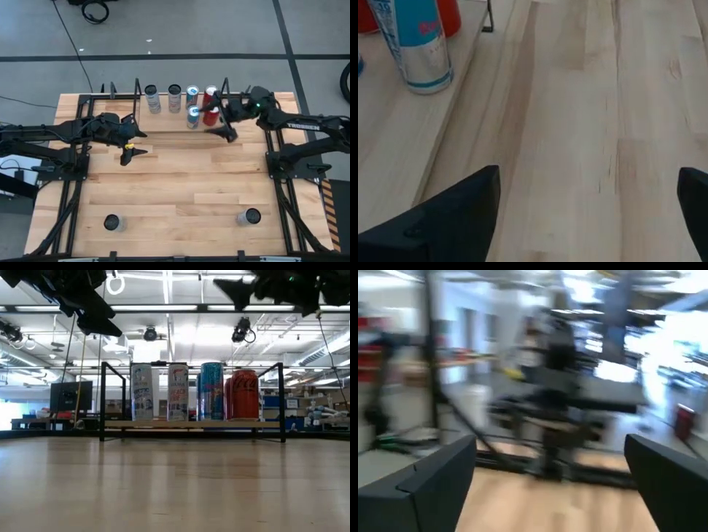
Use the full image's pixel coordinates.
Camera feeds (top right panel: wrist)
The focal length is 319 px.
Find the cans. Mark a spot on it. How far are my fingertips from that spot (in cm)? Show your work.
Where the fingertips would meet: at (598, 185), depth ≈ 11.0 cm
Cans: at (405, 18), depth ≈ 26.0 cm
Ahead = object depth − fingertip depth = 26.0 − 11.0 = 15.0 cm
Right of the fingertips ≈ -14.5 cm
Down from the fingertips ≈ -11.1 cm
Distance = √(ahead² + right² + down²) = √(15.0² + (-14.5)² + (-11.1)²) = 23.6 cm
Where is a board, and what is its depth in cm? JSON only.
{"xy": [372, 155], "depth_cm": 28.7}
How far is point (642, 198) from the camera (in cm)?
33.1
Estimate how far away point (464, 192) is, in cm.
7.9
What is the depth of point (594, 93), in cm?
41.3
